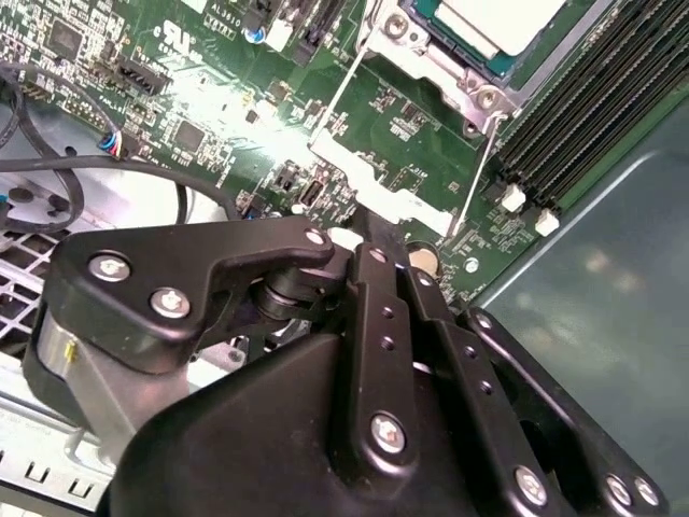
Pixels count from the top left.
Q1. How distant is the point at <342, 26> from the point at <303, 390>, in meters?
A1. Best guess: 0.144 meters.

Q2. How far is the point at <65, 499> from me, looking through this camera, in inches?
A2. It's 7.4 inches away.

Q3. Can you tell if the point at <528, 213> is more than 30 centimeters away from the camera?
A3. nope

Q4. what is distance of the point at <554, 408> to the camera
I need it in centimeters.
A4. That's 10.1 centimeters.

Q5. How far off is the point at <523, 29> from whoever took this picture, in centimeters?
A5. Roughly 15.5 centimeters from the viewpoint.

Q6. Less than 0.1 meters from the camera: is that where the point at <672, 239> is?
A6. nope

